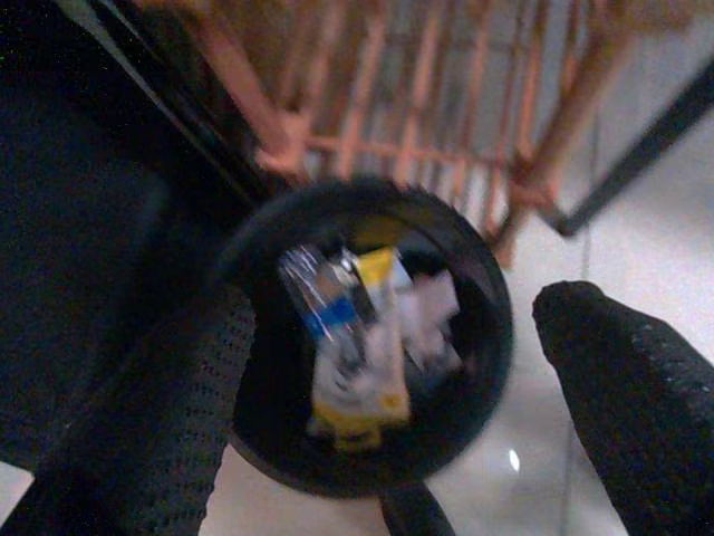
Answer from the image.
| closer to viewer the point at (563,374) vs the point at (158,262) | point at (563,374) |
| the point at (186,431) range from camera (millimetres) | 66 |
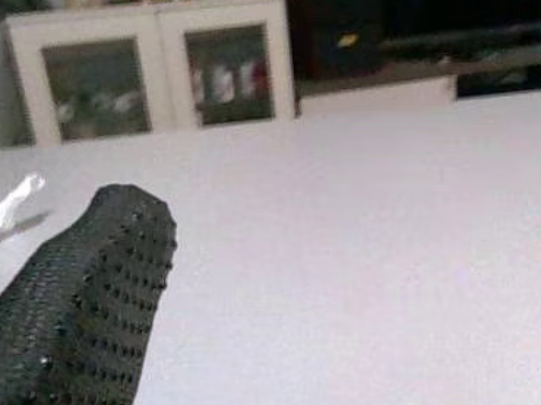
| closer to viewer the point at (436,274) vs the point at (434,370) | point at (434,370) |
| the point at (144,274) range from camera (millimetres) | 92 |
